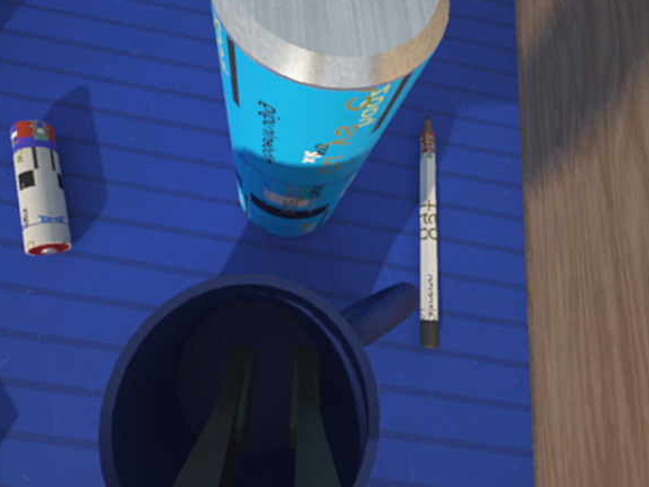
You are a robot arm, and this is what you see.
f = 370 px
left or right of the gripper, the can at (317,66)? -> right
How much should the claw move across and up or down to aim at the battery at (39,189)? (in centimeters) Number only. Count right and down as positive. -> [-11.5, -2.1]
State whether the mug at (188,378) appears left or right of the gripper. -> left
Guess how far the can at (317,66) is from the lens. (in centimeters) Number only. -> 7.1
Is the pencil at (428,240) at a distance of less than 30 centimeters from the tips of the gripper fingers? Answer yes or no. -> Yes.
How much do I need to move up or down, in my own frame, to center the gripper on the can at (317,66)? (in centimeters) Number only. Positive means down. -> -8.5
